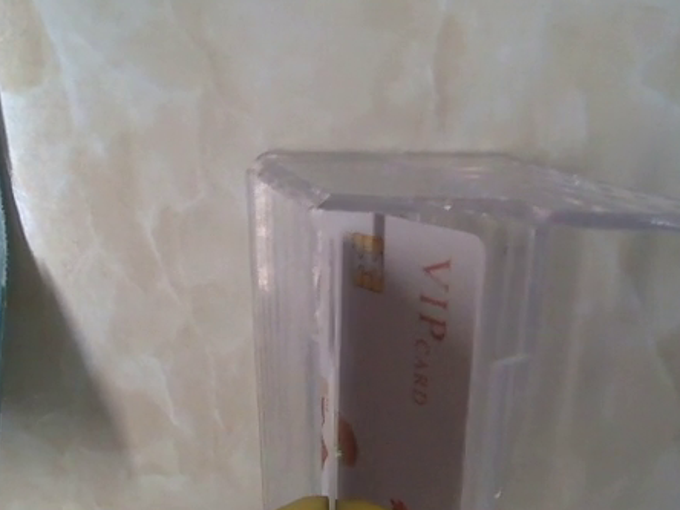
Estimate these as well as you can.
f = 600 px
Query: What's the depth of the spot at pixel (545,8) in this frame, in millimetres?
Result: The depth is 136 millimetres.
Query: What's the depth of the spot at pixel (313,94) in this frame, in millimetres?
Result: The depth is 141 millimetres.
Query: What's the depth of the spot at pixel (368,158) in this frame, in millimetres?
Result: The depth is 145 millimetres.
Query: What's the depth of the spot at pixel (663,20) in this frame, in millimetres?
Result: The depth is 137 millimetres.
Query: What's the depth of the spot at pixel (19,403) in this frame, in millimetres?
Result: The depth is 162 millimetres.
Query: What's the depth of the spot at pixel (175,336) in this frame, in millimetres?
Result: The depth is 157 millimetres.
